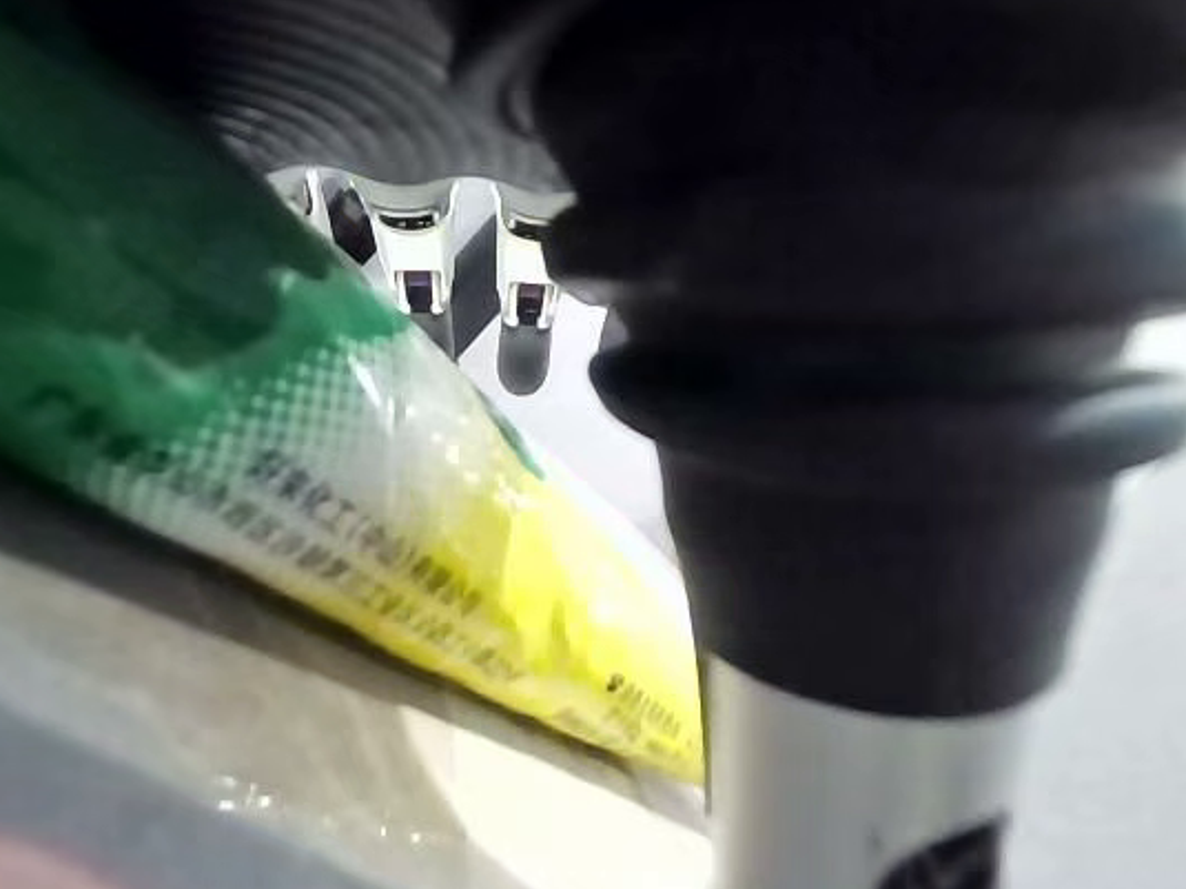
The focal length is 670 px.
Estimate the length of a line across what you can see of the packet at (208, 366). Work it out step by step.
True size ≈ 3.8 cm
Opposite edges: (102, 504), (311, 234)
Size in pixels = √((311 - 102)² + (504 - 234)²) = 341 px
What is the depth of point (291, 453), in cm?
7.5
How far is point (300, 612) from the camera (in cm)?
9.9
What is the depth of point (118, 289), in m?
0.063
